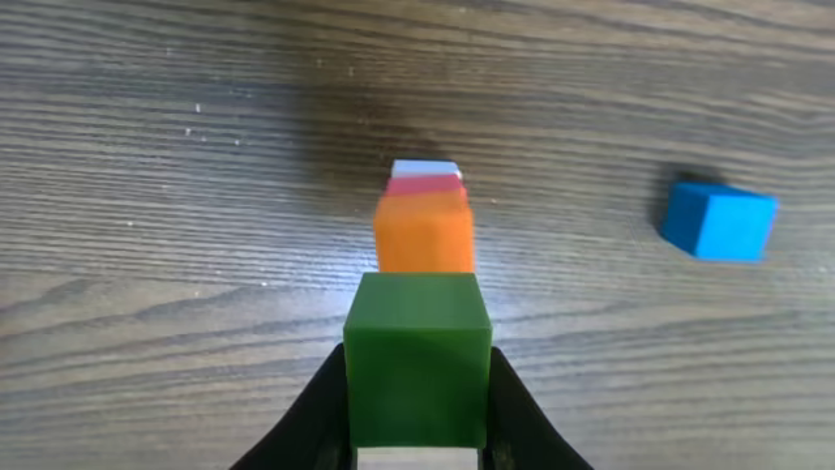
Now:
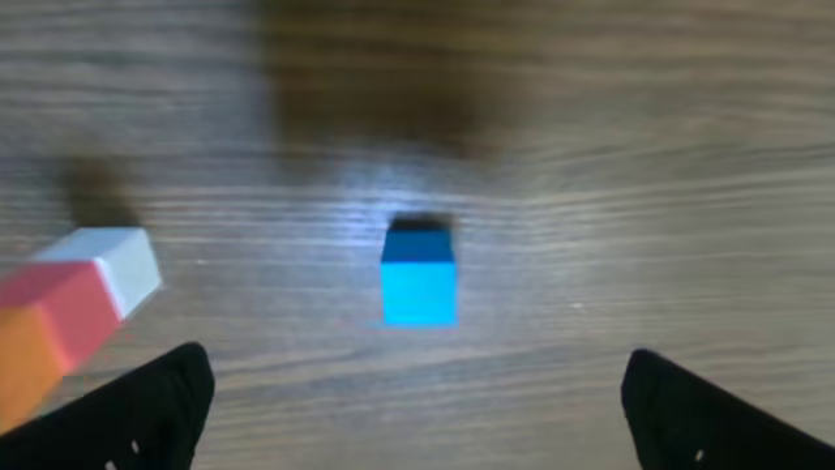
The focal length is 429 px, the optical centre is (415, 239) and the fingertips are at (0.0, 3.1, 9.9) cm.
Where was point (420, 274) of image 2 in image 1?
[741, 211]
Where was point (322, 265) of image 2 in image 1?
[605, 213]
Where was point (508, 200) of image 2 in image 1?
[787, 160]
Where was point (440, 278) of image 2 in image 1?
[754, 217]
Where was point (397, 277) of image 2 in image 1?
[719, 211]
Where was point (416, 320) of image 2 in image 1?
[724, 255]
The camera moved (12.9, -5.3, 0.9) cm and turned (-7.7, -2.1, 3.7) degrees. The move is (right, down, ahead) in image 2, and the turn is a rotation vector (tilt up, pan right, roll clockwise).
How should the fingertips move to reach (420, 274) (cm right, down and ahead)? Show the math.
Same point in image 1: (741, 211)
Lens distortion: small
Without the rotation = (741, 211) rotated by (7.7, 2.1, -3.7) degrees = (770, 128)
Shift in x = 770 - 420 = 350 px
Pixels from centre = 770 - 415 = 355 px
Depth = (focal length × move right - pixels from centre × move ahead) / shift = (429 × 12.9 - 355 × 0.9) / 350 = (5534.1 - 319.5) / 350 = 5214.6 / 350 = 14.9 cm
Right of the camera = (x - centre x) × depth / focal length = (420 - 415) × 14.9 / 429 = 0.2 cm
Down from the camera = (y - centre y) × depth / focal length = (274 - 239) × 14.9 / 429 = 1.2 cm
Offset = (right, down, depth) - fingertips = (0.2, 1.2, 14.9) - (0.0, 3.1, 9.9) = (0.2, -1.9, 5.0) cm
Is that point where the fingertips would close? no
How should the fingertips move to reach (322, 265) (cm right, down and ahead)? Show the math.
Same point in image 1: (605, 213)
Lens distortion: small
Without the rotation = (605, 213) rotated by (7.7, 2.1, -3.7) degrees = (624, 140)
Shift in x = 624 - 322 = 302 px
Pixels from centre = 624 - 415 = 209 px
Depth = (focal length × move right - pixels from centre × move ahead) / shift = (429 × 12.9 - 209 × 0.9) / 302 = (5534.1 - 188.1) / 302 = 5346 / 302 = 17.7 cm
Right of the camera = (x - centre x) × depth / focal length = (322 - 415) × 17.7 / 429 = -3.8 cm
Down from the camera = (y - centre y) × depth / focal length = (265 - 239) × 17.7 / 429 = 1.1 cm
Offset = (right, down, depth) - fingertips = (-3.8, 1.1, 17.7) - (0.0, 3.1, 9.9) = (-3.8, -2.0, 7.8) cm
Is that point where the fingertips would close? no
